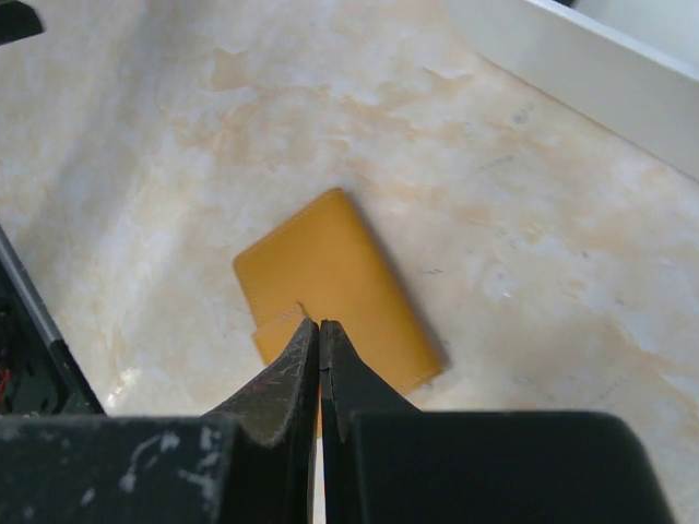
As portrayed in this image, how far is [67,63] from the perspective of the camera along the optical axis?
1.296 feet

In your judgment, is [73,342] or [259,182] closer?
[259,182]

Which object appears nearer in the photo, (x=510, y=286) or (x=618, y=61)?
(x=618, y=61)

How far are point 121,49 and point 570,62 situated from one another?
1.101 ft

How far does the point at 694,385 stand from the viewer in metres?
0.174

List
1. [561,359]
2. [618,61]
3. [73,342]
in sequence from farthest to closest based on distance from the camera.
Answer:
[73,342] → [561,359] → [618,61]

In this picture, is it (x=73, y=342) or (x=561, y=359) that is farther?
(x=73, y=342)

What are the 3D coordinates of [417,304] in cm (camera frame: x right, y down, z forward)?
(3.3, 2.0, 22.8)

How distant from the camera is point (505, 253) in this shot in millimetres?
210

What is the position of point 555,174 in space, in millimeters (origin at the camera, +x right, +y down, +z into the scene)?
(88, -38, 204)

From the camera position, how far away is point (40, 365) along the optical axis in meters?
0.357

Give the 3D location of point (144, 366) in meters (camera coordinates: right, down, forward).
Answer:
(-0.139, 0.071, 0.315)

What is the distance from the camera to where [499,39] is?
187 millimetres

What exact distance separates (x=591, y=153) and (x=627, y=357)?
0.274 ft

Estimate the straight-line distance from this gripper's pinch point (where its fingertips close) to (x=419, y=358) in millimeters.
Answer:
74

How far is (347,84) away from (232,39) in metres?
0.100

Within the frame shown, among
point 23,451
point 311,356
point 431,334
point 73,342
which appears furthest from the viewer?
point 73,342

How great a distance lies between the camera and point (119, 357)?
1.076 feet

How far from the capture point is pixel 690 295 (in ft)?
0.582

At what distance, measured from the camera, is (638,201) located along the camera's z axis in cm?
18.8

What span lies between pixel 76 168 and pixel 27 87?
0.126 meters

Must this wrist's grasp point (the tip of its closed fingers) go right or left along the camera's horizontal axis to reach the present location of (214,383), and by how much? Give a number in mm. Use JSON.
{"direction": "left", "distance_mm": 74}

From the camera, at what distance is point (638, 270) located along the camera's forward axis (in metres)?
0.186

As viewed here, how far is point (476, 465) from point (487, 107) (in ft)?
0.701

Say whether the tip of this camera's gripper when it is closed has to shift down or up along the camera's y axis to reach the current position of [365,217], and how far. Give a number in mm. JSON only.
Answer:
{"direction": "up", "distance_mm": 44}

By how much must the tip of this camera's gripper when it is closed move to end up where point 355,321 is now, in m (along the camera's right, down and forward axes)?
(0.011, 0.007, 0.075)

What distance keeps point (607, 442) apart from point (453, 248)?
7.55 inches
